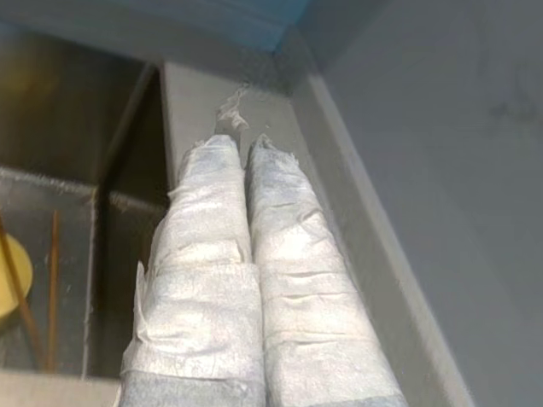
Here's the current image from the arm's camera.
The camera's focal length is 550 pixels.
How much distance separates the camera from the grey side wall at (534,137)? Answer in a sentence.
Answer: The distance from the camera to the grey side wall at (534,137) is 40.2 cm.
How much distance separates the camera from point (59,236)? Answer in a sentence.
Answer: The distance from the camera to point (59,236) is 63.3 cm.
How much distance separates the camera from point (0,183)? Answer in a sentence.
Answer: The distance from the camera to point (0,183) is 64.4 cm.
How much distance separates the camera from point (403,194)? Answer in a sentence.
Answer: The distance from the camera to point (403,194) is 49.6 cm.
How much distance separates the camera from point (399,122)? Answer in a sentence.
Answer: The distance from the camera to point (399,122) is 51.7 cm.
